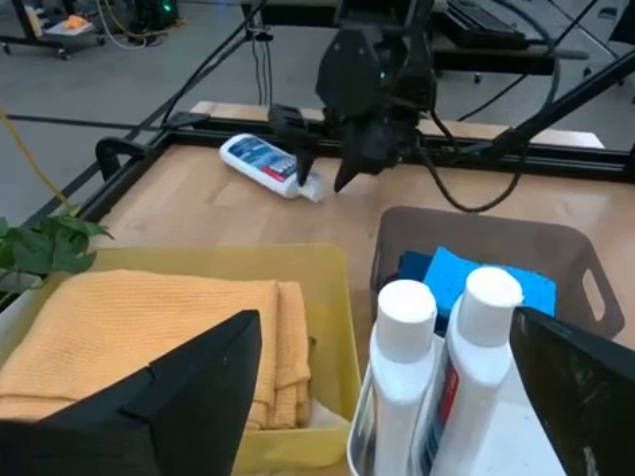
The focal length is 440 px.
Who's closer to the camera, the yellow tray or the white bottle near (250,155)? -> yellow tray
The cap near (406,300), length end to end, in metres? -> 0.036
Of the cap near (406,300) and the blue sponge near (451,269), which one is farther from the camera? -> blue sponge
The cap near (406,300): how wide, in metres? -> 0.024
